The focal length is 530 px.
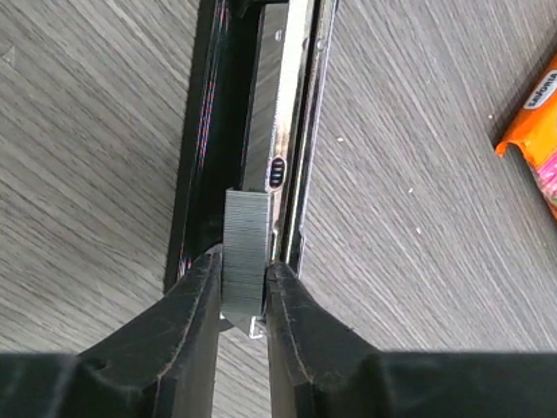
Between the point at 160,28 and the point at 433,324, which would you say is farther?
the point at 433,324

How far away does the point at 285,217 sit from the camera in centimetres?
16.2

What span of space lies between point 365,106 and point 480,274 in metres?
0.134

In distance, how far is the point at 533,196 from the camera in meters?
0.294

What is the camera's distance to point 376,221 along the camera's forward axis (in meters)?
0.224

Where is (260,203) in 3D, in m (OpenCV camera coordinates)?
(-0.005, -0.001, 0.141)

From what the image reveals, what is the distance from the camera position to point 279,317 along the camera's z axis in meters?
0.099

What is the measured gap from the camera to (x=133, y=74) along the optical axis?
147 mm

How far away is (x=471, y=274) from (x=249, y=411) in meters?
0.139

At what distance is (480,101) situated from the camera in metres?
0.243

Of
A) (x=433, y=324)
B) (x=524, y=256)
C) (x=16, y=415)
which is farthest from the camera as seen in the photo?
(x=524, y=256)

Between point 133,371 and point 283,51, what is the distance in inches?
4.02

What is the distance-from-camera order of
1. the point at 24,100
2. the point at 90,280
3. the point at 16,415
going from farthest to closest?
1. the point at 90,280
2. the point at 24,100
3. the point at 16,415

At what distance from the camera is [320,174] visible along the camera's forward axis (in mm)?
198

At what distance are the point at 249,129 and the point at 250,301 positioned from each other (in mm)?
49

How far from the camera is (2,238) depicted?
0.452 feet

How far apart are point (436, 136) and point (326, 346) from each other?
0.168 m

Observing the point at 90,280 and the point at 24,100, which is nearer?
the point at 24,100

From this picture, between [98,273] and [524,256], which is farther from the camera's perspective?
[524,256]

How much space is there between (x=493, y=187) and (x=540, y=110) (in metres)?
0.043

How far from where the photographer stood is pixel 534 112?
0.244 m

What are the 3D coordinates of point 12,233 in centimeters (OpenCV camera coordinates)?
(-7.2, 0.7, 13.9)

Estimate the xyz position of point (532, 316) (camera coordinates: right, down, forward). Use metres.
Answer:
(0.157, 0.067, 0.334)
